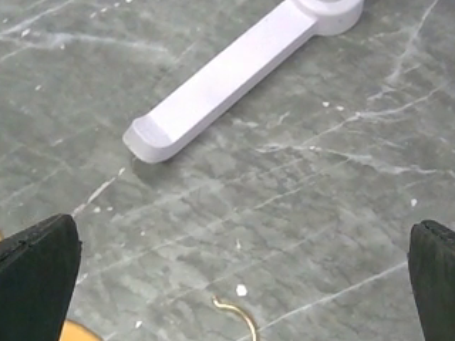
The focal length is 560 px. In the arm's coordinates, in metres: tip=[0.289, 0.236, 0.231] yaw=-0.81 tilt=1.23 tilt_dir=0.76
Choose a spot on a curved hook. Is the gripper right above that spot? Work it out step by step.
Curved hook: at (241, 313)
Where the gripper would land: (261, 306)
Error right in the image ≈ -0.013 m
Error up in the image ≈ -0.004 m
Image right, in the arm's axes = (cos(yaw), sin(yaw)) = (cos(-0.81), sin(-0.81)) = (0.689, -0.724)
Image up, in the arm's axes = (-sin(yaw), cos(yaw)) = (0.724, 0.689)
Move = error right × image right + error up × image up = -0.013 × (0.689, -0.724) + (-0.004) × (0.724, 0.689) = (-0.012, 0.007) m
Goal = tip + move = (0.289, 0.236) + (-0.012, 0.007) = (0.277, 0.243) m
Length of the move = √((-0.012)² + 0.007²) = 0.014 m
Lined up (within 0.02 m)? 0.014 < 0.02, so yes
